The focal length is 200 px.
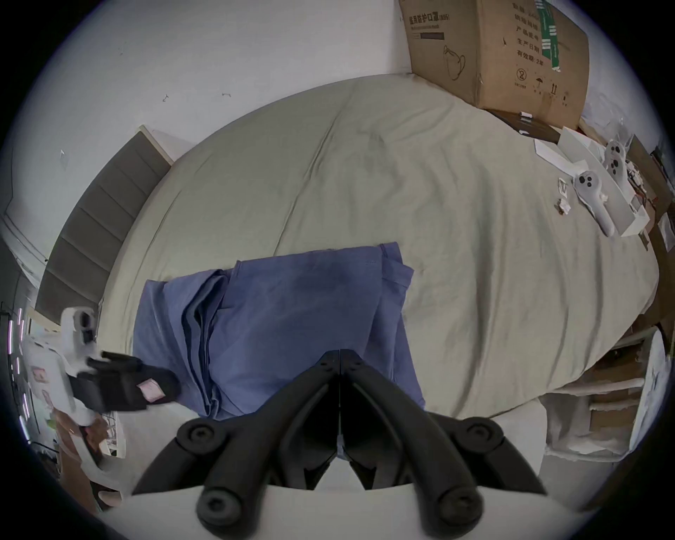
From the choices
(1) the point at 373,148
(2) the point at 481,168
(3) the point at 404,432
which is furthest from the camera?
(1) the point at 373,148

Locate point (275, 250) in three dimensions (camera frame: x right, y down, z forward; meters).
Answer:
(-0.077, -0.025, 0.239)

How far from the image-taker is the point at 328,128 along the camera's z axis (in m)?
0.372

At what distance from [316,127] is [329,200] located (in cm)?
28.1

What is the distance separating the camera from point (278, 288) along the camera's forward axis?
0.193 m

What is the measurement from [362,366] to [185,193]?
646 millimetres

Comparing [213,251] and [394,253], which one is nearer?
[394,253]

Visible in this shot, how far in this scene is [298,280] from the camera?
0.192m

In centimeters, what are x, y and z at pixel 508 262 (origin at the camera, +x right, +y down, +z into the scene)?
(17.8, -0.9, 15.8)

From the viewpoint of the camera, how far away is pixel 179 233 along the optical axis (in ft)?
1.139

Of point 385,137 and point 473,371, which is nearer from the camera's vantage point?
point 473,371

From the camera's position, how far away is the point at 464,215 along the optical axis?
0.643 ft

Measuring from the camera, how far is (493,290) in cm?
15.1

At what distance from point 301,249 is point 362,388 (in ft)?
0.596

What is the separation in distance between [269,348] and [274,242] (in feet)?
0.448

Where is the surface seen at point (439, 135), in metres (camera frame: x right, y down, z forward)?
(0.184, -0.244, 0.278)

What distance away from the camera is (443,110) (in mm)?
327

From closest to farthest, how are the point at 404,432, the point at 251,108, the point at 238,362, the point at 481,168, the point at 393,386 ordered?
the point at 404,432 → the point at 393,386 → the point at 238,362 → the point at 481,168 → the point at 251,108

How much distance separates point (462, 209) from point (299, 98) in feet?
2.729

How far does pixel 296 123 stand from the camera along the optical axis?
1.453ft

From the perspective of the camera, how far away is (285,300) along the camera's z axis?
184mm

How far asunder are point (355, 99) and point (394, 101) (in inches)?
4.89

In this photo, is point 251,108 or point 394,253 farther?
point 251,108
